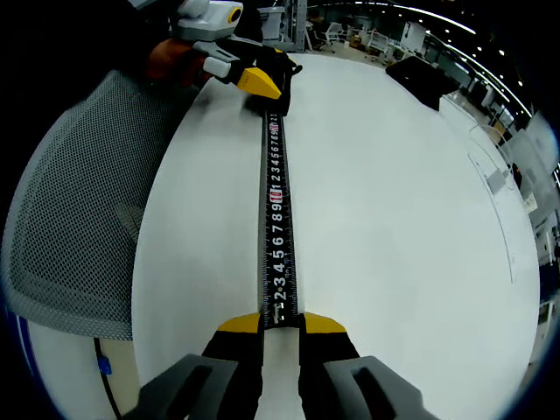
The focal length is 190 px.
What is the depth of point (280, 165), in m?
0.17
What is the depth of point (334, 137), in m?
0.21
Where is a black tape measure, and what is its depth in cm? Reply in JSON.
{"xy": [278, 260], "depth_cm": 11.9}
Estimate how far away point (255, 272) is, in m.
0.14
